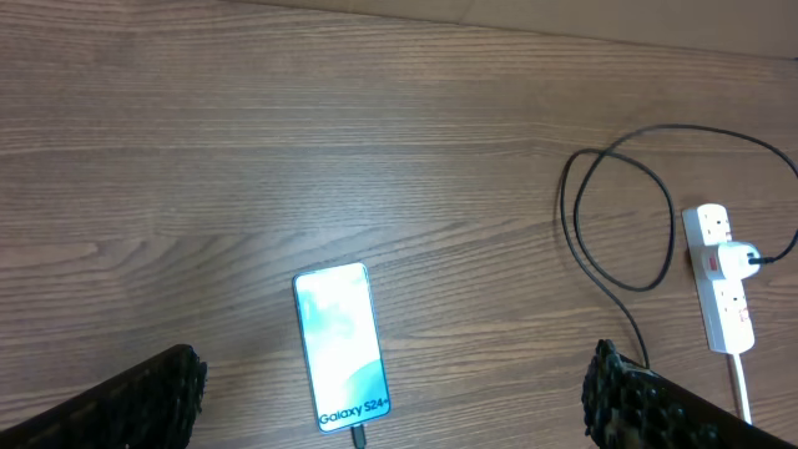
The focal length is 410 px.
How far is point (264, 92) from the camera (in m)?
0.433
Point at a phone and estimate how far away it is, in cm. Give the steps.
Location: (331, 291)
Edges: (328, 268), (355, 424)
Span in pixels = sqrt((355 - 328)^2 + (424 - 268)^2) = 158 px
True span: about 15.8 cm
Distance = focal length * true span / span in pixels = 410 * 15.8 / 158 = 41.0 cm
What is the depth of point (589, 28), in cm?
56.1
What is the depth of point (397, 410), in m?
0.427
